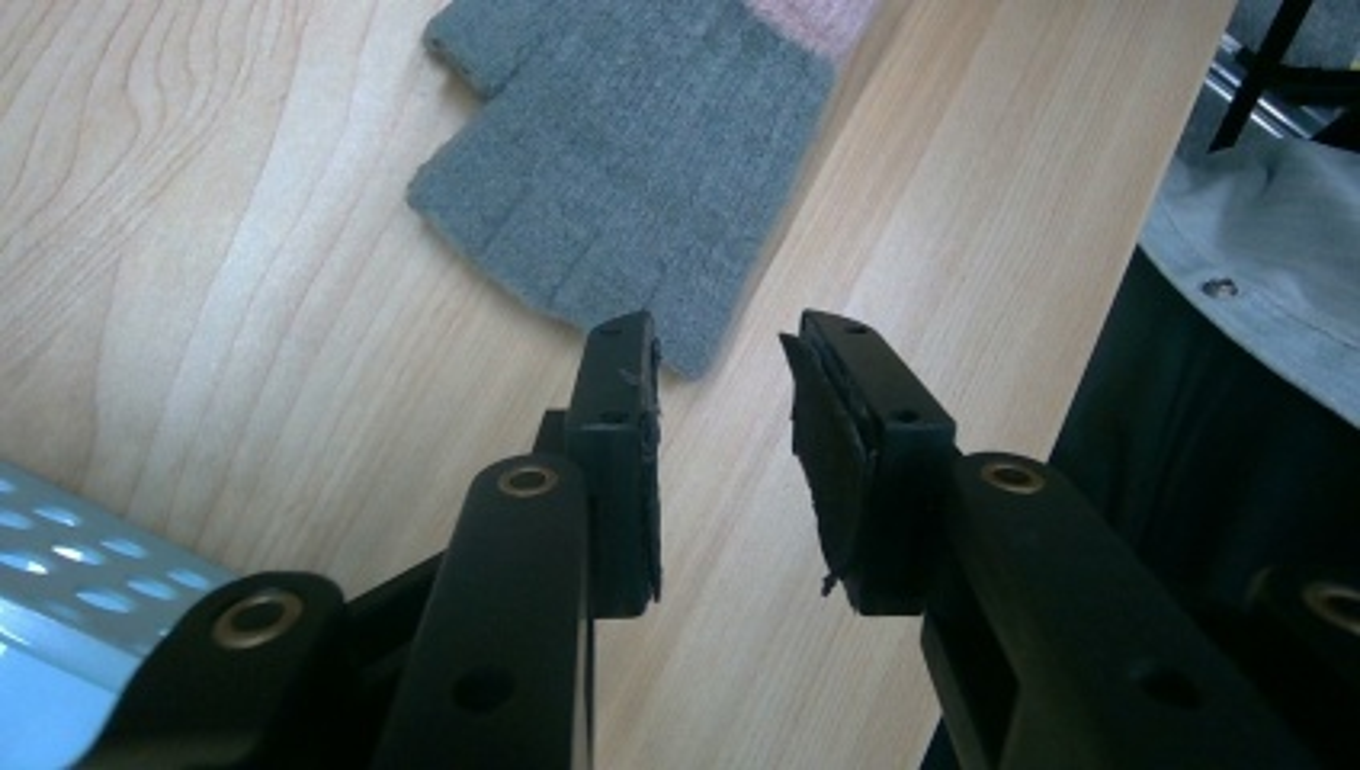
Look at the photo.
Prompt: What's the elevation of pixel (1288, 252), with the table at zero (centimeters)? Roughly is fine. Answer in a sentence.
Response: It's 0 cm up.

